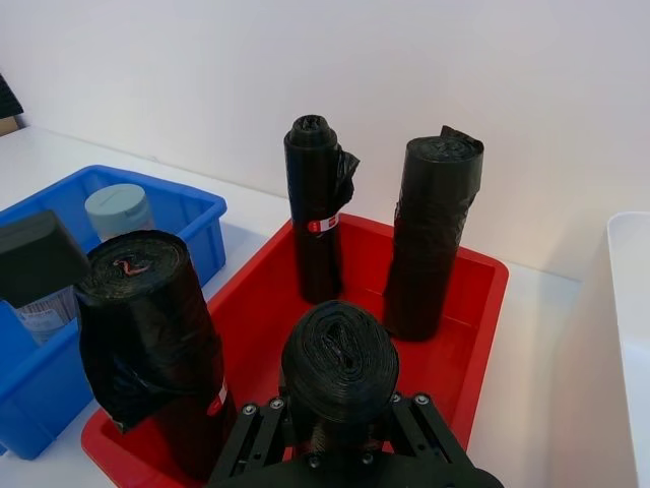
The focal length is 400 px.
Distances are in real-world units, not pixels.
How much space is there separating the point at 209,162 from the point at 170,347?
0.392 m

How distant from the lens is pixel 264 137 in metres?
0.459

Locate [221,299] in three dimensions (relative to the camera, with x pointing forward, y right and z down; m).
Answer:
(0.276, -0.069, 0.038)

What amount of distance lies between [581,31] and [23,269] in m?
0.350

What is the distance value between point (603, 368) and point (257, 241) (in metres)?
0.325

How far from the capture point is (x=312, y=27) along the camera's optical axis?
0.362 m

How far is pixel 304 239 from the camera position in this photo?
316 millimetres

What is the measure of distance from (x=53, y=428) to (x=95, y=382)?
167mm

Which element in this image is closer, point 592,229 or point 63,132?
point 592,229

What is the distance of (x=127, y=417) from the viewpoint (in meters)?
0.161

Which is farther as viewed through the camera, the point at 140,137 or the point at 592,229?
the point at 140,137

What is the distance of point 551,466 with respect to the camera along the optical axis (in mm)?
253

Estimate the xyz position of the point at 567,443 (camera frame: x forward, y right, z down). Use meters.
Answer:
(0.232, 0.144, 0.117)

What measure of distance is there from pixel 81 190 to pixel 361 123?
0.970 ft

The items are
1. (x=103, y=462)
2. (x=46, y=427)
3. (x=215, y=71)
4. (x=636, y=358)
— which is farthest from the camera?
(x=215, y=71)

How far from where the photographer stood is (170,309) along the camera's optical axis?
0.161m

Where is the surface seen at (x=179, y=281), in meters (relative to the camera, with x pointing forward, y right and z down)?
(0.161, -0.058, 0.015)

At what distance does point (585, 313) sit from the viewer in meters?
0.258

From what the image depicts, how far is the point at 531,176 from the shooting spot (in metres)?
0.352

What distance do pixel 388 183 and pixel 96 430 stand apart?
328 mm

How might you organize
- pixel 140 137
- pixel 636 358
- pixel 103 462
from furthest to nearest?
pixel 140 137, pixel 636 358, pixel 103 462

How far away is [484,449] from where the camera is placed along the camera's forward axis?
10.60 inches

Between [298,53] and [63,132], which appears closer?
[298,53]
